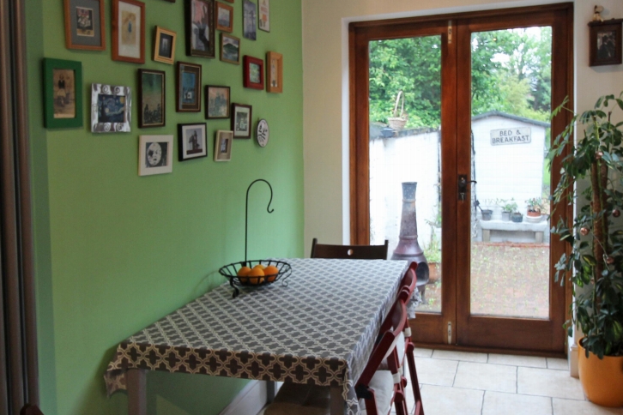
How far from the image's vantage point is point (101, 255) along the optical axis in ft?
7.09

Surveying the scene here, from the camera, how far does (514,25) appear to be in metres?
3.71

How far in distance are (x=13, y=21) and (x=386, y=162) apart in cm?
268

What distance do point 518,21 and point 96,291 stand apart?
112 inches

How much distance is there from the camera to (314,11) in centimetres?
392

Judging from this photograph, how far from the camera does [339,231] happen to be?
12.9ft

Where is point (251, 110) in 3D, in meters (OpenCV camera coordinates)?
(-0.29, -0.49, 3.23)

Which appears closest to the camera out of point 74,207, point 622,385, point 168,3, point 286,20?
point 74,207

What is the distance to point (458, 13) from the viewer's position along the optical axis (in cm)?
378

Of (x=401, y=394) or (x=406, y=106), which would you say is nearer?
(x=401, y=394)

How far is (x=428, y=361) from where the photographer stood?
3830mm

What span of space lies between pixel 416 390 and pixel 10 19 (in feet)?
6.86

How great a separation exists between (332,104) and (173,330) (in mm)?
2080

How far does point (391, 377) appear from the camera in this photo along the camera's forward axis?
2.34 m

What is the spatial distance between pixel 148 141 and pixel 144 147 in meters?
0.04

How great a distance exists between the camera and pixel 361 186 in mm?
4108

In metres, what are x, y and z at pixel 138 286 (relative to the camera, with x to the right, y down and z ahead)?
(-0.62, 0.29, 2.35)

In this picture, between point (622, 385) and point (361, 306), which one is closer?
point (361, 306)

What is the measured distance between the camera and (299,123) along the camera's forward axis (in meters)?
3.91

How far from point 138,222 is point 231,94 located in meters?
0.92

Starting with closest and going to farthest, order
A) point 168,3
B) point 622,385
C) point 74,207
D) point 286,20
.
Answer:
1. point 74,207
2. point 168,3
3. point 622,385
4. point 286,20

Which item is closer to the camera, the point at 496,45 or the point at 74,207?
the point at 74,207

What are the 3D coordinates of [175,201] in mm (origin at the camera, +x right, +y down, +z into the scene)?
(-539, -21, 2594)
